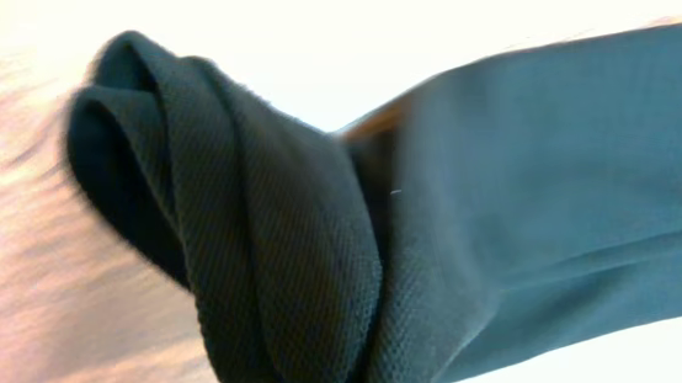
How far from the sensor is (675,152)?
0.217 m

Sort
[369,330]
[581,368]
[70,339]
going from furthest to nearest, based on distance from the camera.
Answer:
1. [581,368]
2. [70,339]
3. [369,330]

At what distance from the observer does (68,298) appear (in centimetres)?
17.9

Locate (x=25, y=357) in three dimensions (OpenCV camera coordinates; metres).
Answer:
(-0.139, 0.073, 0.178)

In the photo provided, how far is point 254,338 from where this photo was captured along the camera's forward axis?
0.303ft

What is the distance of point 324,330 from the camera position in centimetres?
8.4

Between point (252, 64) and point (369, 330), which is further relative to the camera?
point (252, 64)

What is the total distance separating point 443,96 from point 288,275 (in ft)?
0.461

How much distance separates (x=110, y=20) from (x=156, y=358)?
0.153m

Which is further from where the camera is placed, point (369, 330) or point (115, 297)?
point (115, 297)

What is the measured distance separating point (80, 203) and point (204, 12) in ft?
0.329

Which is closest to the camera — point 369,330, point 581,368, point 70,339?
point 369,330

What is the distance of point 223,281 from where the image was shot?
9.2cm

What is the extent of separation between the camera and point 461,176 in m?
0.195

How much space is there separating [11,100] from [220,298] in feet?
0.482

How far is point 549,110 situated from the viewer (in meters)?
0.203

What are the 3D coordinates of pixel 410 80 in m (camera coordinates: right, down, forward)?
(0.035, -0.056, 0.201)

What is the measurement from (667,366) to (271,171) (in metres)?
0.300

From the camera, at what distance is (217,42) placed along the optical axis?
0.597ft

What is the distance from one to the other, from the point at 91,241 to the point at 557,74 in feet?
0.784

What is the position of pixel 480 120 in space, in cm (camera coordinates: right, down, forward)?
(7.0, -3.6, 19.8)

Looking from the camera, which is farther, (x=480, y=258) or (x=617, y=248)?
(x=617, y=248)

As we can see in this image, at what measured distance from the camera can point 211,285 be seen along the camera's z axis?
92mm
